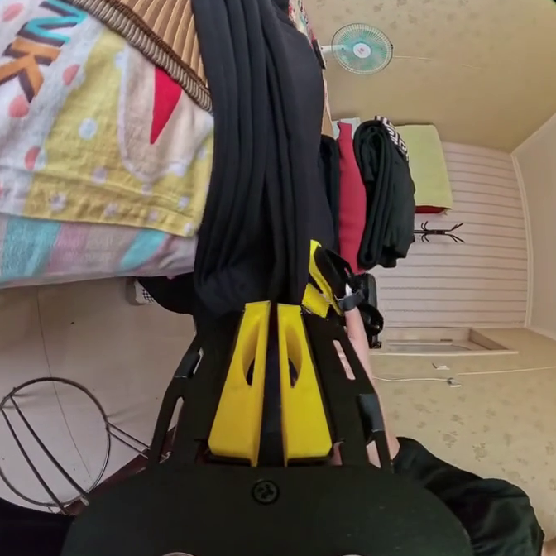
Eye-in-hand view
sensor-to-point at (417, 313) distance: 2.4 metres
the point at (456, 232) depth from viewpoint: 2.2 metres
the point at (467, 269) depth value: 2.2 metres
